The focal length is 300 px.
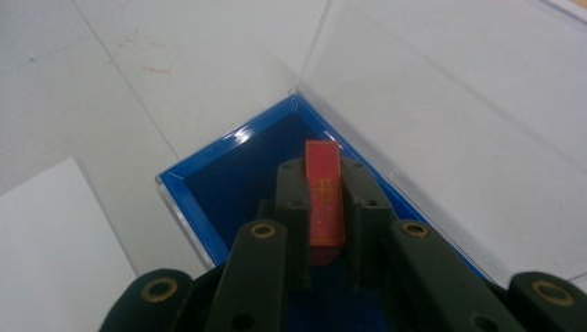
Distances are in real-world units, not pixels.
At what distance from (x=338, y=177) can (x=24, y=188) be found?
0.164 m

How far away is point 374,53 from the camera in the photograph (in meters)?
0.202

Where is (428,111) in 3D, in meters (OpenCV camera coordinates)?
(0.081, -0.032, 0.179)

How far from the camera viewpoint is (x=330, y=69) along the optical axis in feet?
0.639

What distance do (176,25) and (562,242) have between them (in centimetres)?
26.2

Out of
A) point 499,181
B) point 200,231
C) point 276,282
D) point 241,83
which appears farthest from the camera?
point 241,83

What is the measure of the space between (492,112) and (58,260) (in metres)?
0.243

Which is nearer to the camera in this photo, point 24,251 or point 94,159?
point 24,251

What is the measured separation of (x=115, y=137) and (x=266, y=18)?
131 mm

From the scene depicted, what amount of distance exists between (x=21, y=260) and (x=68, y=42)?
149mm

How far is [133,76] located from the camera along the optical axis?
191 millimetres

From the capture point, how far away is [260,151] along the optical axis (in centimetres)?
14.8

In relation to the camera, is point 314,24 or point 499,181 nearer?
point 499,181

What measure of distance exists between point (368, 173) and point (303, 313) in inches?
2.41

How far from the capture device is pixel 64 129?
0.565 feet

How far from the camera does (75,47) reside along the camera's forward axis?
203mm

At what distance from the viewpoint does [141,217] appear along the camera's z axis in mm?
148

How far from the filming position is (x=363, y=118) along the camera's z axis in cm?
17.6

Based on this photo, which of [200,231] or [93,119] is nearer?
[200,231]

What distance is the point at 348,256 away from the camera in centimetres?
8.1

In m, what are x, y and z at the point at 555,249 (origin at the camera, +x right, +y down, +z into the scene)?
(0.124, 0.040, 0.141)

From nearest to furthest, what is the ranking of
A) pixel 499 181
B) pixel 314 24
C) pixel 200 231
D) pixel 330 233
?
pixel 330 233 → pixel 200 231 → pixel 499 181 → pixel 314 24

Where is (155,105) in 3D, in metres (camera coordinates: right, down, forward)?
(-0.082, -0.036, 0.180)
